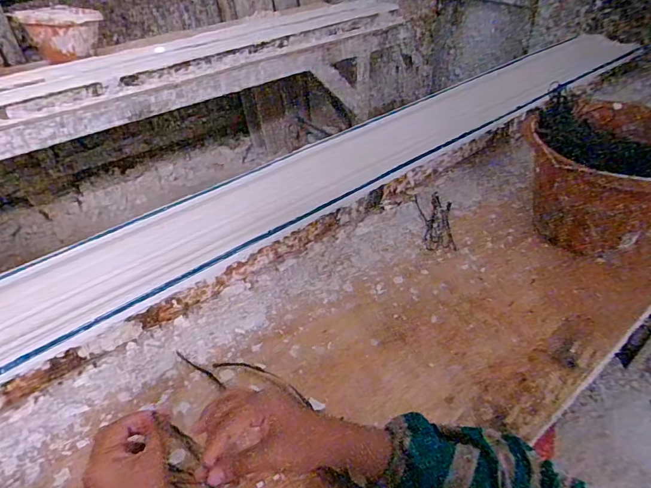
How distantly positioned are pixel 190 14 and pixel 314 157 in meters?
1.988

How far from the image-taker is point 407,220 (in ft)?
2.441

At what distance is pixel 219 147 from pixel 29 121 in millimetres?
1482

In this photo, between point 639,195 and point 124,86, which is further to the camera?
point 124,86

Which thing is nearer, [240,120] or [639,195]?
[639,195]

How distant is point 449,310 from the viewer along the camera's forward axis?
1.915 feet

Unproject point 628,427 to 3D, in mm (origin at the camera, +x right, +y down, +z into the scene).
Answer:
(842, 510, 1187)

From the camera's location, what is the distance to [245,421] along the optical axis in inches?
13.92

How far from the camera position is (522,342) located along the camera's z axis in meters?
0.526

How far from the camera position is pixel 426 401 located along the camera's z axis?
1.602 ft

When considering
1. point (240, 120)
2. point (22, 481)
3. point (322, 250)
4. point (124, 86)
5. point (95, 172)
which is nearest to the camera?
point (22, 481)

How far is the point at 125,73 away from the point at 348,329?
1204 mm

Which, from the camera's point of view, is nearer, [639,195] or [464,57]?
[639,195]

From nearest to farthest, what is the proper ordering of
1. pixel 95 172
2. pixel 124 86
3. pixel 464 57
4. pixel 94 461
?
pixel 94 461, pixel 124 86, pixel 464 57, pixel 95 172

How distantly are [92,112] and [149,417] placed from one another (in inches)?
46.36

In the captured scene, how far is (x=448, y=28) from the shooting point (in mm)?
2043

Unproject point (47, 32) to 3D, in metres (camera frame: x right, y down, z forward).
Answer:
(-0.913, -0.695, 1.403)

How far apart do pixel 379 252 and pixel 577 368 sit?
0.309 metres

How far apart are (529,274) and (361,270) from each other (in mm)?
244

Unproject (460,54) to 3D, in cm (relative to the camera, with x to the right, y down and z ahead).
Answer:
(65.7, -92.2, 207.9)

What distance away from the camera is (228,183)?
75.7 cm

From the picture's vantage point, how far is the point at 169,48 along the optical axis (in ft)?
4.951

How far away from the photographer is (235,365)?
533 millimetres
